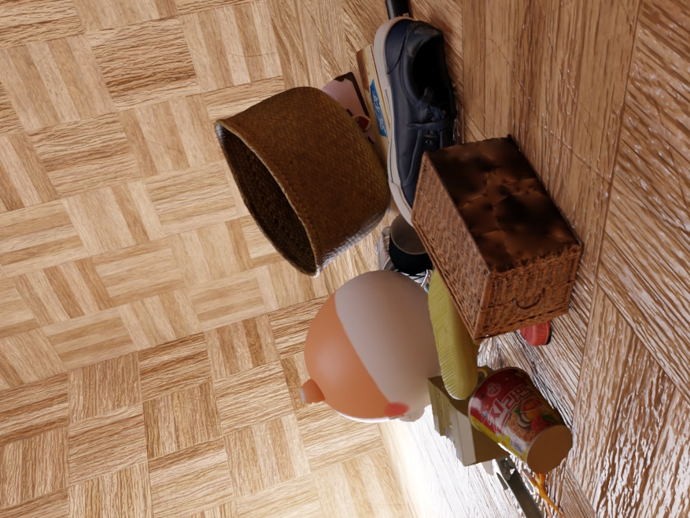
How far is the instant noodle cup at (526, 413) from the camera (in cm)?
90.4
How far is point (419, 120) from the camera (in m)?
0.89
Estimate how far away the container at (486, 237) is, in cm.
77.1
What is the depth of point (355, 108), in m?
1.31
